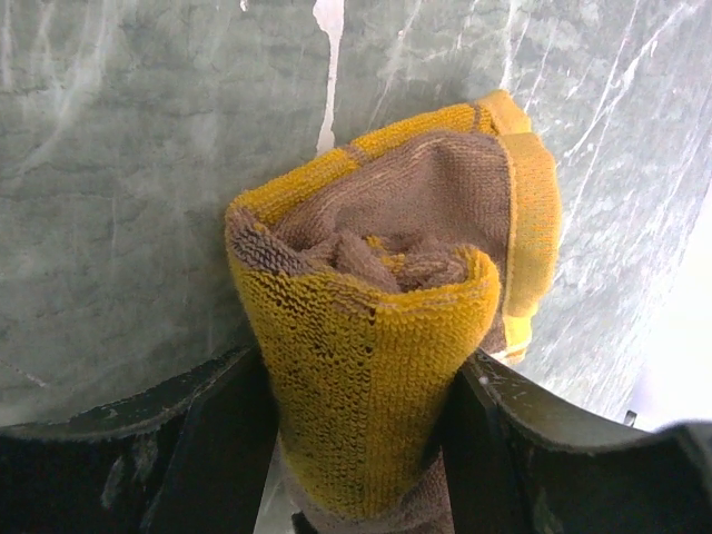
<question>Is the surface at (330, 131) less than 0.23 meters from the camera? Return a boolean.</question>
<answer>true</answer>
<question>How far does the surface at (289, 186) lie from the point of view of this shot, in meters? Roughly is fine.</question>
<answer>0.12 meters</answer>
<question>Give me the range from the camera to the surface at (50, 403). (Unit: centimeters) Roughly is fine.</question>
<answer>11 centimeters</answer>
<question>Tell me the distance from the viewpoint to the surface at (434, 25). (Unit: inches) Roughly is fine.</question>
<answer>6 inches</answer>
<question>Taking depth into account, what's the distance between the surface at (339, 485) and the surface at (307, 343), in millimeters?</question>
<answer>45 millimeters</answer>
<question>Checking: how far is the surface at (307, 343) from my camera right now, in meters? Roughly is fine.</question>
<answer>0.10 meters</answer>
